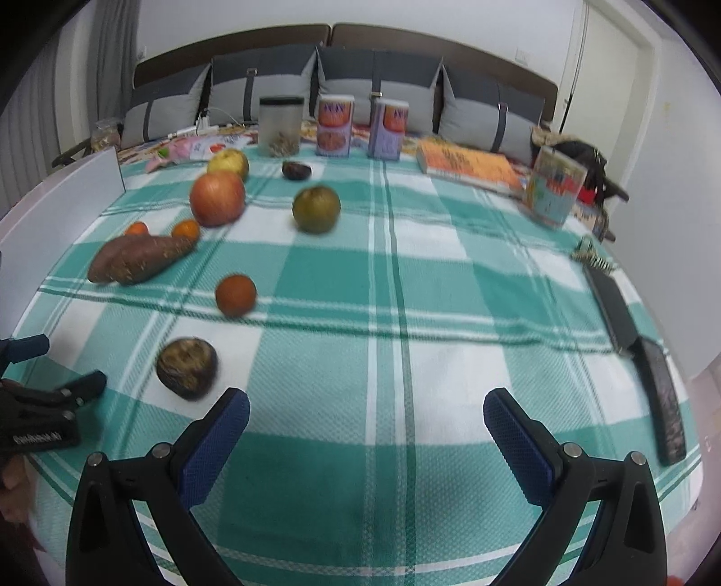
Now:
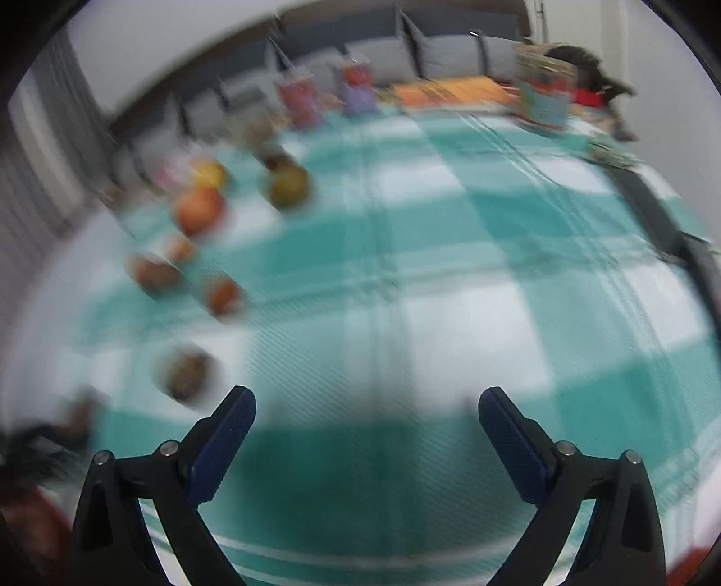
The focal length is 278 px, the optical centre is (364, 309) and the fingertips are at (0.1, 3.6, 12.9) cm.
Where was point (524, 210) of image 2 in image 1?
[514, 290]
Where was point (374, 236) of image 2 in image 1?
[389, 279]
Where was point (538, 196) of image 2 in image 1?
[527, 280]
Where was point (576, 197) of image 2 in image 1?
[557, 289]
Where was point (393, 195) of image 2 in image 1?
[408, 246]
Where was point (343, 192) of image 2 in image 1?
[363, 228]
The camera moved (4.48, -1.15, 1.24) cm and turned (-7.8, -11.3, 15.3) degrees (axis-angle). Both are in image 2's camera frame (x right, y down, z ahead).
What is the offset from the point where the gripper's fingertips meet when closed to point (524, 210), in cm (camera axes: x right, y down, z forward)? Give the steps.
Same point in image 1: (514, 290)
Lens distortion: too large to triangulate
Depth by eye ≈ 19.2 cm
Right of the camera ≈ 13.2 cm
Down from the camera ≈ -8.2 cm
Offset = (right, down, depth) - fingertips = (13.2, -8.2, 19.2) - (0.1, 3.6, 12.9) = (13.1, -11.8, 6.3) cm
Between the fingers? no
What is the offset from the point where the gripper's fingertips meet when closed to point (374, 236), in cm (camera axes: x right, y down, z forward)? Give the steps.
Same point in image 1: (389, 279)
Lens distortion: small
With the camera's turn undone = (389, 279) rotated by (7.8, 11.3, -15.3) degrees = (432, 225)
Disparity in x = 432 - 374 = 58 px
Pixels from centre = 432 - 364 = 68 px
Depth = (focal length × move right - pixels from centre × move ahead) / disparity = (278 × 4.48 - 68 × 1.24) / 58 = (1245.44 - 84.32) / 58 = 1161.12 / 58 = 20.0 cm
Right of the camera = (x - centre x) × depth / focal length = (374 - 364) × 20.0 / 278 = 0.7 cm
Down from the camera = (y - centre y) × depth / focal length = (236 - 309) × 20.0 / 278 = -5.3 cm
Offset = (right, down, depth) - fingertips = (0.7, -5.3, 20.0) - (0.1, 3.6, 12.9) = (0.6, -8.9, 7.1) cm
Between the fingers? no
